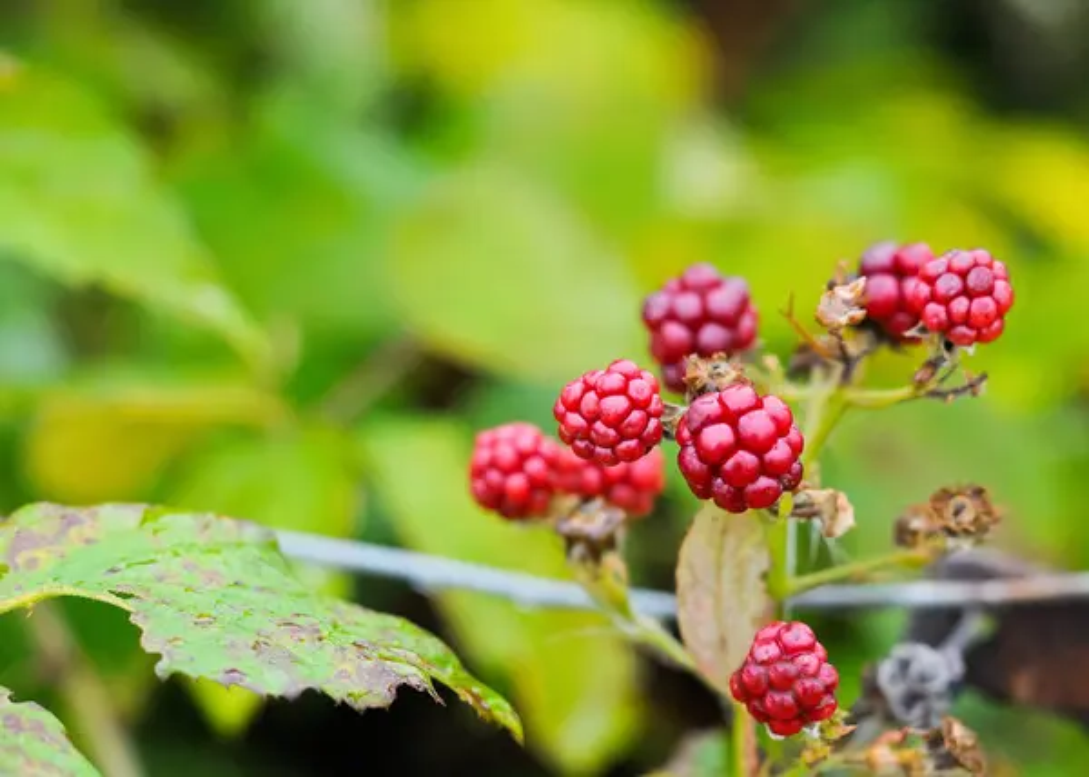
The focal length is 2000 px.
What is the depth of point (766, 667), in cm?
19.8
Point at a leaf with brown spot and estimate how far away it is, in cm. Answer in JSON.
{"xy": [721, 590], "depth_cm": 21.6}
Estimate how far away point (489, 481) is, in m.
0.229
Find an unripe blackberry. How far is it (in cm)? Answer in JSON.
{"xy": [697, 320], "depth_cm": 22.4}
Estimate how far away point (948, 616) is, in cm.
27.4
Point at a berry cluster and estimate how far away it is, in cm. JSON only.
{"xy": [728, 429], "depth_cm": 19.7}
